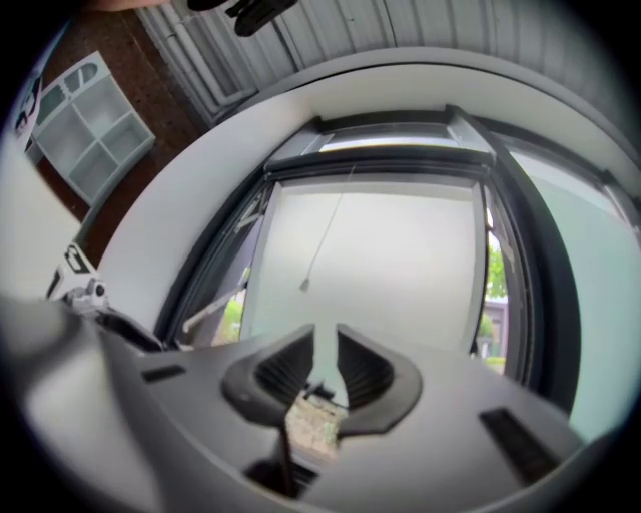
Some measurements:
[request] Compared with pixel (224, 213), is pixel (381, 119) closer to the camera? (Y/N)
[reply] N
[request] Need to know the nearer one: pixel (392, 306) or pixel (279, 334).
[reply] pixel (392, 306)
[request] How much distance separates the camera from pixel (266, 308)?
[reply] about 586 mm
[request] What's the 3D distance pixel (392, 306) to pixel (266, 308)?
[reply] about 478 mm
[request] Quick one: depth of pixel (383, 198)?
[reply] about 476 mm
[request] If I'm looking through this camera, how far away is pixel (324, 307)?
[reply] about 486 mm
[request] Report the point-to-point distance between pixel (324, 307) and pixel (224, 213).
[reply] about 497 mm
